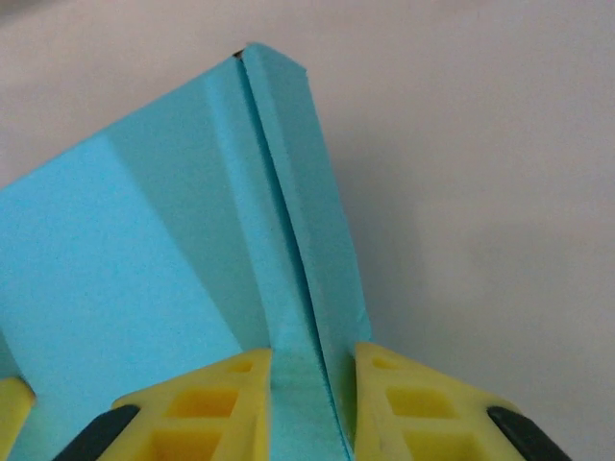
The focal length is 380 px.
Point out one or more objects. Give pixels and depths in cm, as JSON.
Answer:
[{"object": "box", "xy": [288, 241], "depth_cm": 8.6}]

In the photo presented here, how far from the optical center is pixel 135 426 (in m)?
0.058

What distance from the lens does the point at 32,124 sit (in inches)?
10.27

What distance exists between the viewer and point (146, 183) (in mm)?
108

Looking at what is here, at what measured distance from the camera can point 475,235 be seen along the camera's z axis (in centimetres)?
12.7

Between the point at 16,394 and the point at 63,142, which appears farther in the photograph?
the point at 63,142

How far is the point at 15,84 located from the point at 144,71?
14.0 centimetres

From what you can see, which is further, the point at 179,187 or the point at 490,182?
the point at 490,182

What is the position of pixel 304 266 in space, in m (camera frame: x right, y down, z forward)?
(0.000, 0.008, 0.086)

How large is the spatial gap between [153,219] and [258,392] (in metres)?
0.063

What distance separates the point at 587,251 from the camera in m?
0.112

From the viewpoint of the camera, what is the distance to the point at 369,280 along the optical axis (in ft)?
0.467

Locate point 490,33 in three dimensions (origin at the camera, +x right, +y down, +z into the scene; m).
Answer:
(0.064, -0.068, 0.129)

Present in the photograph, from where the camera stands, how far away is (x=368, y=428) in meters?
0.063

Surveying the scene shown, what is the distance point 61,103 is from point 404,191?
234 millimetres

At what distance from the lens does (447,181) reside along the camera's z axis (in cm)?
13.2

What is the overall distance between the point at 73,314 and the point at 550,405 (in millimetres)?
163

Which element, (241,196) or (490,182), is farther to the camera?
(490,182)
